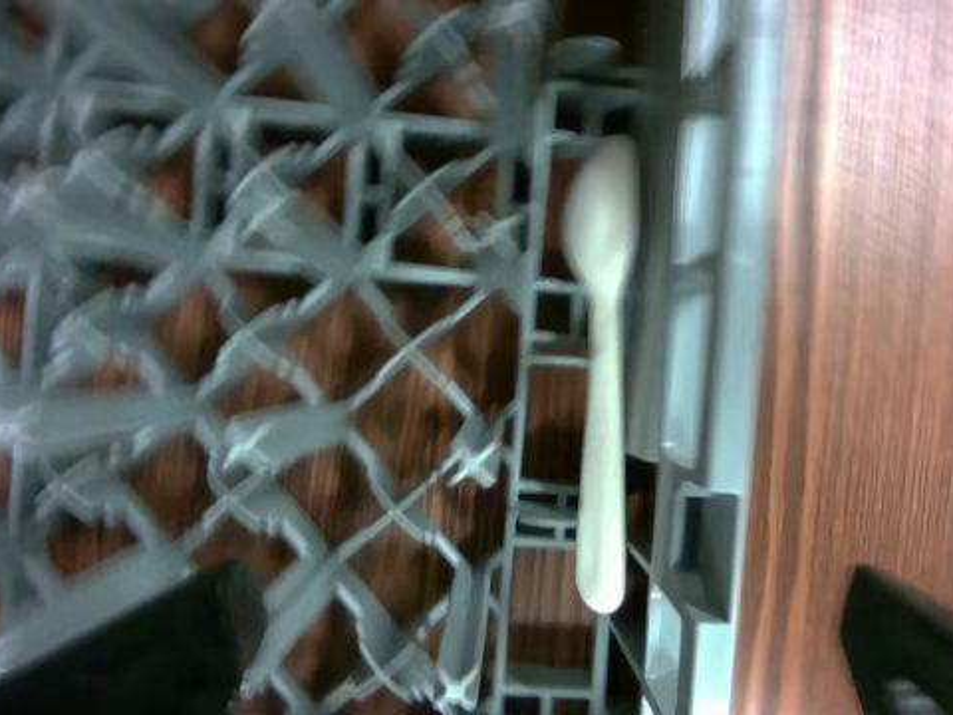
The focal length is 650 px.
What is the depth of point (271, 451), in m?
0.23
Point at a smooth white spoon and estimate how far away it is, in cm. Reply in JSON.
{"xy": [602, 205], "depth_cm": 21.4}
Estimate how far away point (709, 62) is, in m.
0.17
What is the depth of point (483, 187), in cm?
23.0
